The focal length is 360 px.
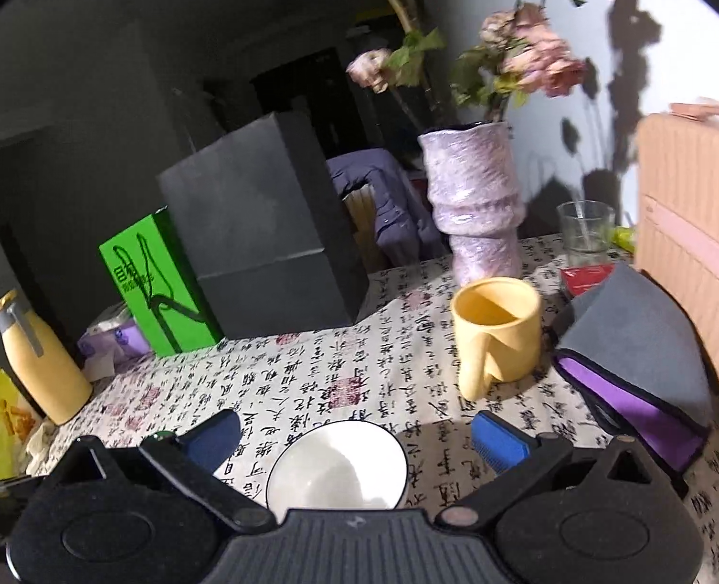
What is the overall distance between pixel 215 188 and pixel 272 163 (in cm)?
11.2

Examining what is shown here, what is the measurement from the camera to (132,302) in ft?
2.02

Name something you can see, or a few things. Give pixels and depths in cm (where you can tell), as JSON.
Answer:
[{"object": "grey box", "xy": [261, 238], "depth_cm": 50.6}, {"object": "bench", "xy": [309, 366], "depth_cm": 48.7}, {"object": "yellow mug", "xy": [497, 335], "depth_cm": 32.0}, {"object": "clear glass", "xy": [586, 233]}, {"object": "yellow bottle", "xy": [41, 357]}, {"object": "pink case", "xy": [686, 233]}]

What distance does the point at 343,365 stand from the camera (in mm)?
467

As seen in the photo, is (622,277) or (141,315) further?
(141,315)

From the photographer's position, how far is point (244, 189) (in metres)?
0.47

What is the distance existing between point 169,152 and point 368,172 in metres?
2.19

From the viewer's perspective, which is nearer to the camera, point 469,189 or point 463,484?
point 463,484

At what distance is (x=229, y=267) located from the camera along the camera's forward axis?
54.8cm

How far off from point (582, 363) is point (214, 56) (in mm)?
4422

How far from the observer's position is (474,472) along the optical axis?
0.27 m

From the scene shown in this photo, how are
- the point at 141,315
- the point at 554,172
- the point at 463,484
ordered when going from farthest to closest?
the point at 554,172 → the point at 141,315 → the point at 463,484

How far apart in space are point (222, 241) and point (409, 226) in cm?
75.4

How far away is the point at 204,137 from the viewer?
9.505 feet

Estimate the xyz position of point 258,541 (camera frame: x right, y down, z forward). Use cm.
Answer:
(-1.7, 4.0, 4.5)

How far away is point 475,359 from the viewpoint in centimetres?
30.7

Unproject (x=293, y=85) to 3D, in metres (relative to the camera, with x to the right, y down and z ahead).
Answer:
(-0.802, -2.604, 3.861)

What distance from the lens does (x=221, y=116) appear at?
331.8 centimetres
